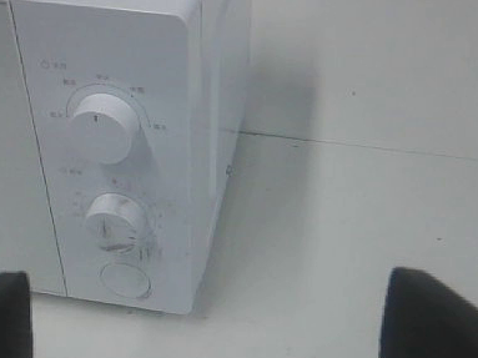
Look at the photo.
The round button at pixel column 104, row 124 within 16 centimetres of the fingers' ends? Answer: no
